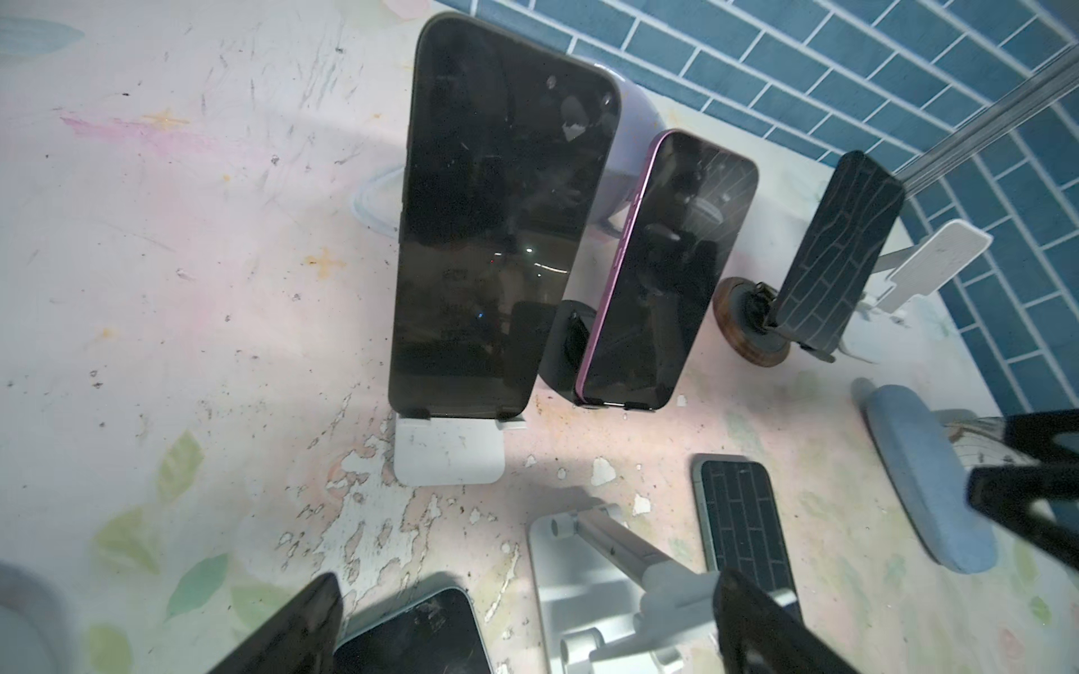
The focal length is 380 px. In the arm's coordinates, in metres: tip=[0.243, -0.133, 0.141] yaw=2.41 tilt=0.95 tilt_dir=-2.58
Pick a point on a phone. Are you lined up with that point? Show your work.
Phone: at (698, 183)
Where the gripper would land if it went straight down: (431, 570)
Offset right in the image ≈ 0.103 m
Offset up in the image ≈ 0.173 m
Image right, in the arm's axes = (cos(yaw), sin(yaw)) = (cos(2.41), sin(2.41)) = (-0.744, 0.668)
Image up, in the arm's axes = (-sin(yaw), cos(yaw)) = (-0.668, -0.744)
Move = offset right * image right + offset up * image up = 0.103 * (-0.744, 0.668) + 0.173 * (-0.668, -0.744) = (-0.192, -0.060) m
New position = tip + move = (0.243, -0.133) + (-0.192, -0.060) = (0.051, -0.193) m
Distance to move = sqrt((-0.192)^2 + (-0.060)^2) = 0.201 m
Lined up (within 0.02 m)? 0.201 >= 0.02, so no
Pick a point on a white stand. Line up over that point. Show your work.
White stand: at (447, 450)
Where the gripper would land if it went straight down: (431, 570)
Offset right in the image ≈ 0.003 m
Offset up in the image ≈ 0.060 m
Image right, in the arm's axes = (cos(yaw), sin(yaw)) = (cos(2.41), sin(2.41)) = (-0.744, 0.668)
Image up, in the arm's axes = (-sin(yaw), cos(yaw)) = (-0.668, -0.744)
Move = offset right * image right + offset up * image up = 0.003 * (-0.744, 0.668) + 0.060 * (-0.668, -0.744) = (-0.042, -0.043) m
New position = tip + move = (0.243, -0.133) + (-0.042, -0.043) = (0.201, -0.176) m
Distance to move = sqrt((-0.042)^2 + (-0.043)^2) = 0.060 m
Lined up before moving (within 0.02 m)? 0.060 >= 0.02, so no
